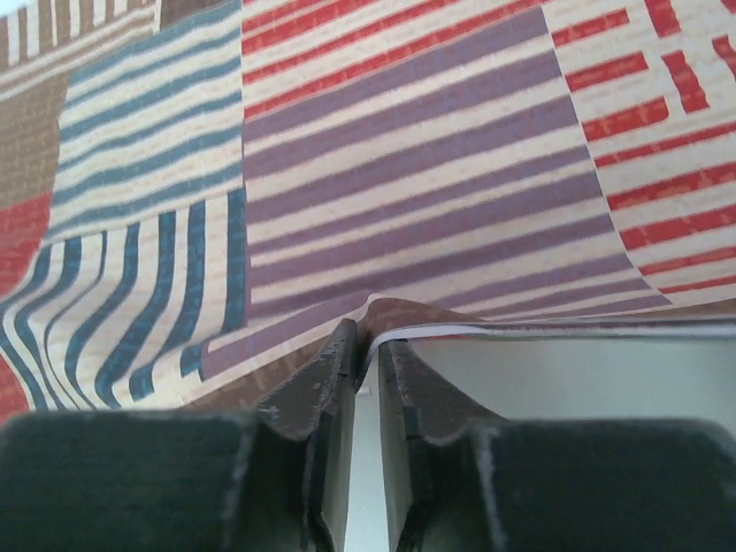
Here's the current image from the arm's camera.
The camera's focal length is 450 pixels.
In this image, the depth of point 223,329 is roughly 22cm.
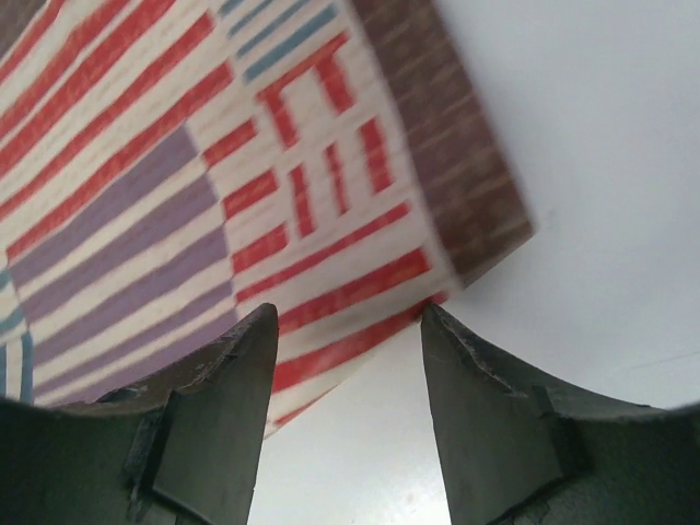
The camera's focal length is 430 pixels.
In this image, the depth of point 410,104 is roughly 15cm.
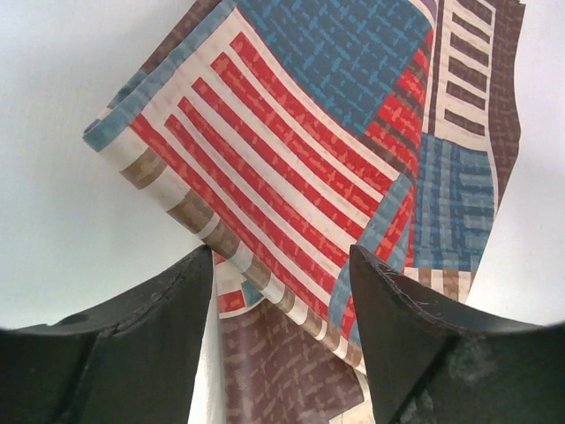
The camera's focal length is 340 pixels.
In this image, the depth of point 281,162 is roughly 19cm.
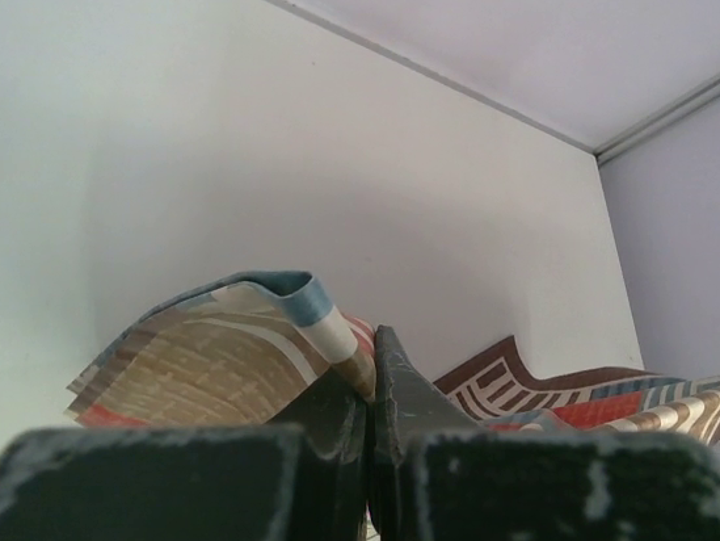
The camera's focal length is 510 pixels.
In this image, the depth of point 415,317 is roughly 58cm.
